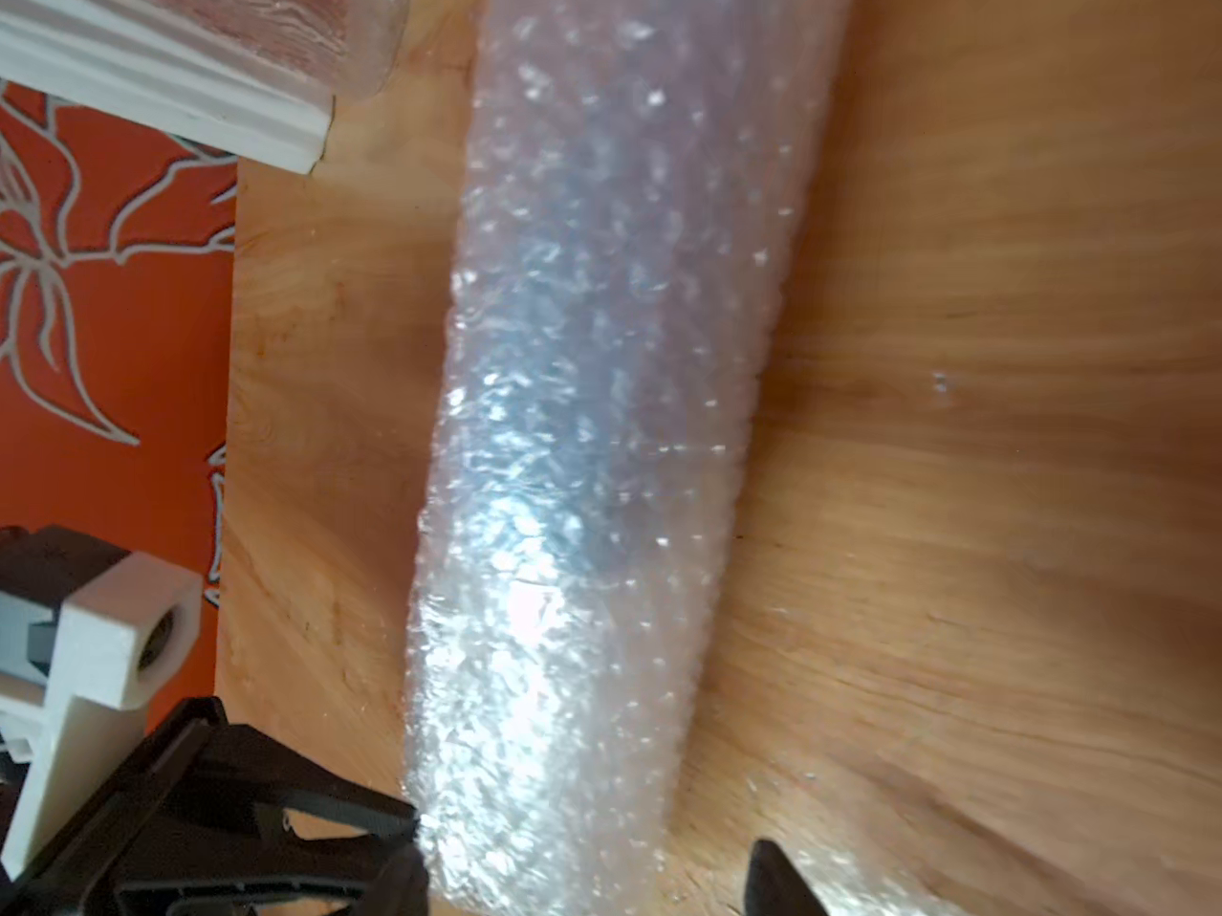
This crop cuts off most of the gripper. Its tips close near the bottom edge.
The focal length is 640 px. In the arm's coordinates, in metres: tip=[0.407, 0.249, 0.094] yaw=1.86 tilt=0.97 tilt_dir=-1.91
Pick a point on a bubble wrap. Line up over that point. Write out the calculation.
Bubble wrap: at (657, 62)
Going straight down, the gripper lands at: (857, 764)
Error right in the image ≈ -0.005 m
Error up in the image ≈ 0.128 m
Image right, in the arm's axes = (cos(yaw), sin(yaw)) = (cos(1.86), sin(1.86)) = (-0.285, 0.958)
Image up, in the arm's axes = (-sin(yaw), cos(yaw)) = (-0.958, -0.285)
Move = error right × image right + error up × image up = -0.005 × (-0.285, 0.958) + 0.128 × (-0.958, -0.285) = (-0.121, -0.041) m
Target = tip + move = (0.407, 0.249) + (-0.121, -0.041) = (0.286, 0.208) m
Length of the move = √((-0.121)² + (-0.041)²) = 0.128 m
Lined up before moving (within 0.02 m)? 0.128 ≥ 0.02, so no
